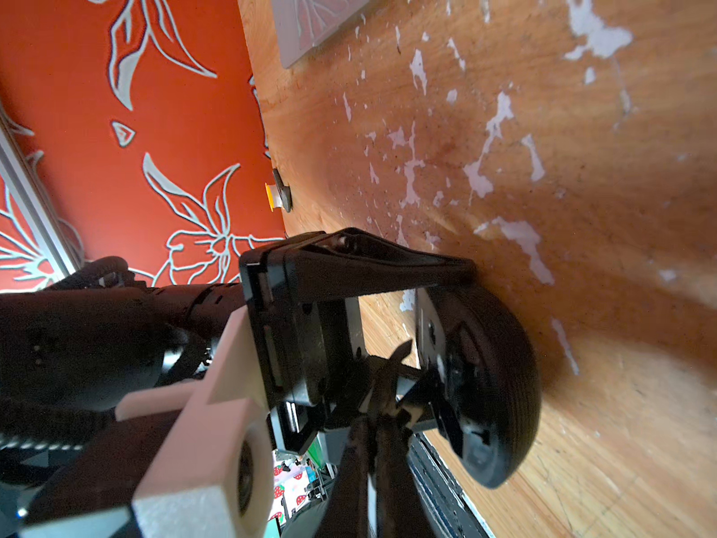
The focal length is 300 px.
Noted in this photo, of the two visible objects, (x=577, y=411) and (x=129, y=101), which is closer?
(x=577, y=411)

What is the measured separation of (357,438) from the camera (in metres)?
0.083

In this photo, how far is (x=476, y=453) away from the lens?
0.109 m

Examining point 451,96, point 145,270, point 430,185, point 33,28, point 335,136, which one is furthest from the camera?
point 145,270

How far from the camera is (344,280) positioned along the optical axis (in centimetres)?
13.3

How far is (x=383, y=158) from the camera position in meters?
0.193

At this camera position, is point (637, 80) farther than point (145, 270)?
No

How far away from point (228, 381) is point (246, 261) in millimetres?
53

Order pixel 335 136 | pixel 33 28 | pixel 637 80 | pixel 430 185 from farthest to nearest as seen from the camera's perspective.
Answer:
1. pixel 33 28
2. pixel 335 136
3. pixel 430 185
4. pixel 637 80

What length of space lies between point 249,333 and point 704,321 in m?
0.159

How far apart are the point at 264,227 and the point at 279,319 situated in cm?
64.6

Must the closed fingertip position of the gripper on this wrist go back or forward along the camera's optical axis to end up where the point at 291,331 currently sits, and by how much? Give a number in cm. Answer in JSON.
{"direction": "forward", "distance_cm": 4.8}

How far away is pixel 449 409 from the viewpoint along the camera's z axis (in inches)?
4.84

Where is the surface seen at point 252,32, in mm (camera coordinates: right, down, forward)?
(-174, -363, 499)

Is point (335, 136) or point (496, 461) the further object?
point (335, 136)

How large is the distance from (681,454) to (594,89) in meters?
0.096

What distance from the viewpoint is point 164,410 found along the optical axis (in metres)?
0.096

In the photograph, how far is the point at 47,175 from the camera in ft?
1.884

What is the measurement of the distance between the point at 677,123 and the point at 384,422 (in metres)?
0.101

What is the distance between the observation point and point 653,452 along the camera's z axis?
0.281 feet

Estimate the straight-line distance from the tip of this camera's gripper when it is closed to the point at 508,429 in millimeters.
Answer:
43

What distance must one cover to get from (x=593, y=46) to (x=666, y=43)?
16mm

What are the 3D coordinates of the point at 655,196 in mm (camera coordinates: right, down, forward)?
(74, -17, 70)

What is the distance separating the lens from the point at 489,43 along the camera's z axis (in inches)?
4.02

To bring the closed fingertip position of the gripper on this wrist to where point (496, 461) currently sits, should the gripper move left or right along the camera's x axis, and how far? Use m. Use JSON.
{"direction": "right", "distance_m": 0.040}

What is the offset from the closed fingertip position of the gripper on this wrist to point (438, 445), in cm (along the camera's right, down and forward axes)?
(5.4, 7.2, 12.5)

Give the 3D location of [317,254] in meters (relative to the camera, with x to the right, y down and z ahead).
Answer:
(-0.018, -0.006, 0.135)
